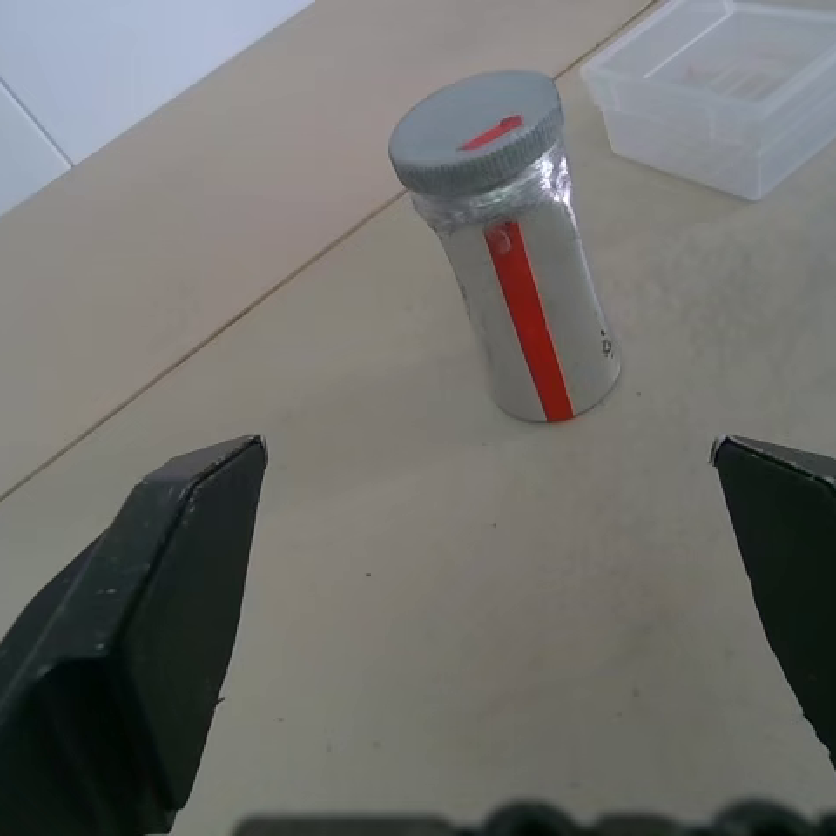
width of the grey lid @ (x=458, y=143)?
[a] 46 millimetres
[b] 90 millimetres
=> [a]
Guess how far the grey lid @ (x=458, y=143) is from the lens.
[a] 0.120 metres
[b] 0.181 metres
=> [b]
